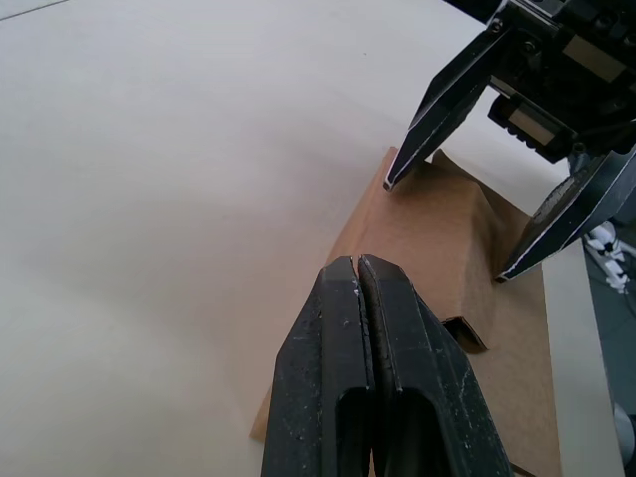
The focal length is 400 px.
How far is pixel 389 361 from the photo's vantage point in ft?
0.196

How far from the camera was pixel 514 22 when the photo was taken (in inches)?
5.40

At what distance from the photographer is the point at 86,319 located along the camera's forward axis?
0.436ft

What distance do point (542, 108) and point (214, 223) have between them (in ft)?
0.473

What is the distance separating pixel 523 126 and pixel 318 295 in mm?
135

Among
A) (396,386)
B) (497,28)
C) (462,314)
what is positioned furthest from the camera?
(497,28)

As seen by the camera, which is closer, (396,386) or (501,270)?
(396,386)

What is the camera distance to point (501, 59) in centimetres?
14.6

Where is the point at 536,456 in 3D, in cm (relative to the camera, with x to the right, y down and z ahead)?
(5.1, 5.1, 9.2)

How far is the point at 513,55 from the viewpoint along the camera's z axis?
14.4cm

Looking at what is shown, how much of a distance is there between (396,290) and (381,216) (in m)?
0.059

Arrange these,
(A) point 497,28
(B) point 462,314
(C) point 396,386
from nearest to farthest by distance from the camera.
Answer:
1. (C) point 396,386
2. (B) point 462,314
3. (A) point 497,28

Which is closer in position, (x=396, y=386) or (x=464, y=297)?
(x=396, y=386)

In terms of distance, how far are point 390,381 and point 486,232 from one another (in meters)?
0.086

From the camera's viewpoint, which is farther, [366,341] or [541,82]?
[541,82]

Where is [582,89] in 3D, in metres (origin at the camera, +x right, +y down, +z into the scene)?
(0.096, -0.054, 0.140)

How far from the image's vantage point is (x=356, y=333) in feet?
0.212

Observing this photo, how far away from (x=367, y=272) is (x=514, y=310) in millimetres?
64

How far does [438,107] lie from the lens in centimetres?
13.5

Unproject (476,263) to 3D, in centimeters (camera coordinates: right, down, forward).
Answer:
(4.7, 0.7, 11.7)

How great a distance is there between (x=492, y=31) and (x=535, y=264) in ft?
0.282

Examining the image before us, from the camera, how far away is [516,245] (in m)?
0.133

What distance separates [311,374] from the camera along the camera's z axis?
60 mm
